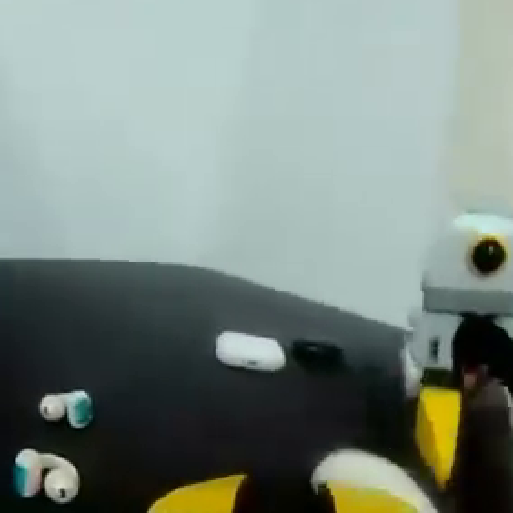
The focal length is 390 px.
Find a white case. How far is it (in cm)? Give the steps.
Position in the image: (250, 350)
Edge pixels: (215, 346), (284, 357)
Apparent size = sqrt((284 - 215)**2 + (357 - 346)**2) = 70 px
Real size ~ 6.0 cm
Distance from the camera = focal length * real size / apparent size = 390 * 6.0 / 70 = 33.4 cm
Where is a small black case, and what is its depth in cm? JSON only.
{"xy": [317, 352], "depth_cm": 38.9}
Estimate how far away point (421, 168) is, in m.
0.675
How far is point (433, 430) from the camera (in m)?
0.155
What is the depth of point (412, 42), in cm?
65.1
